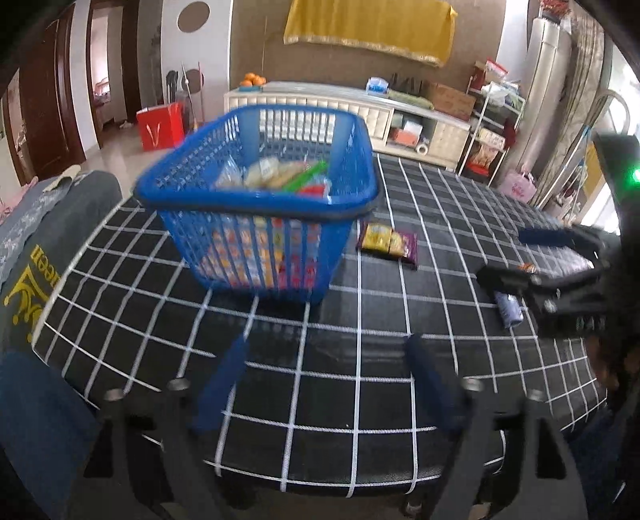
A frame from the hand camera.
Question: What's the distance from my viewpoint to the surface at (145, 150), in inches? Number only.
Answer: 56.6

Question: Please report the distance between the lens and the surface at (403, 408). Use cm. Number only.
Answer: 17.9

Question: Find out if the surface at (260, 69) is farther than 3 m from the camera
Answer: no

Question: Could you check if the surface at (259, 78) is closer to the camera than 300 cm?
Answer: yes

